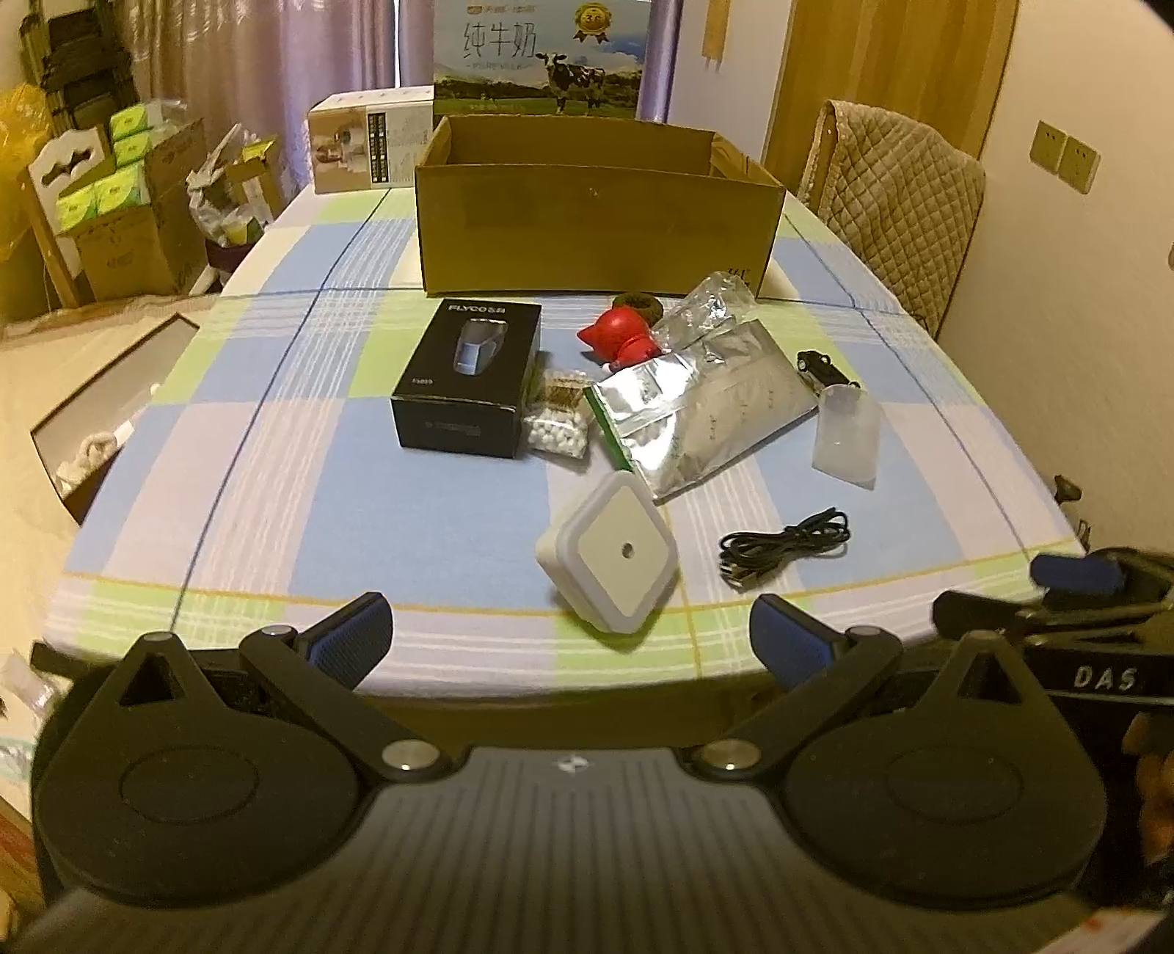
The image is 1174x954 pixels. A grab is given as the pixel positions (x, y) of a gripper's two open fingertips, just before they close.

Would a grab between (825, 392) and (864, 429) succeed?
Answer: Yes

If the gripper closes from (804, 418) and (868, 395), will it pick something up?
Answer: No

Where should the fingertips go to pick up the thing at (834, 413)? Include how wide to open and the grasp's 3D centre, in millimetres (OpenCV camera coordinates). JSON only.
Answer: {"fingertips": [[817, 384], [870, 443]], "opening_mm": 73, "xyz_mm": [221, -44, 405]}

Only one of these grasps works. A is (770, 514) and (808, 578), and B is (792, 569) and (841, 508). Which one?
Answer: A

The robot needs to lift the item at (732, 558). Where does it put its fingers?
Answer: [[770, 523], [799, 572]]

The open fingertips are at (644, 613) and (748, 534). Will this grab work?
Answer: No

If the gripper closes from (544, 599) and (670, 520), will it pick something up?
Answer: Yes

